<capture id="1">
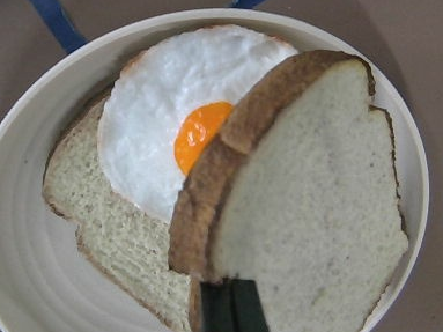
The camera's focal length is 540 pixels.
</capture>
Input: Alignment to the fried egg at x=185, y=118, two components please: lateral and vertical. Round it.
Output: Left: 1 centimeter and up: 5 centimeters.
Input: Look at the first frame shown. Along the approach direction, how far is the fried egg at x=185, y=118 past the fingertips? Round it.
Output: 5 centimeters.
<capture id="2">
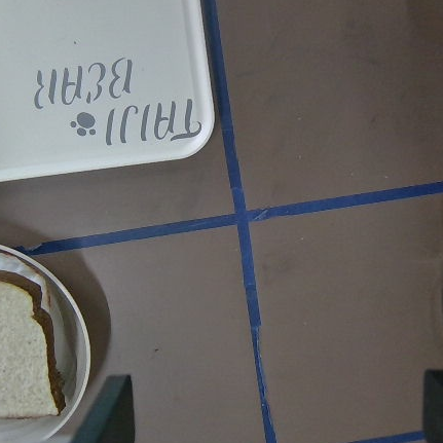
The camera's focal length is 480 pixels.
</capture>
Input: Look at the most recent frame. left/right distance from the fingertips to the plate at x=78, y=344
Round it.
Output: Left: 15 centimeters.
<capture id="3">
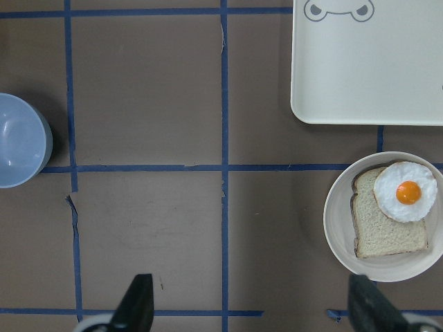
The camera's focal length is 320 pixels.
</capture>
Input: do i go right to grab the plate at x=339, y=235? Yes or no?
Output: Yes.
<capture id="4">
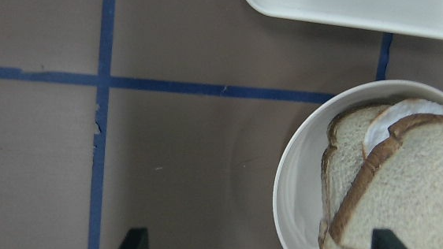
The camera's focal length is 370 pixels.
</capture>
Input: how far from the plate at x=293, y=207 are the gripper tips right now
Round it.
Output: 18 centimeters.
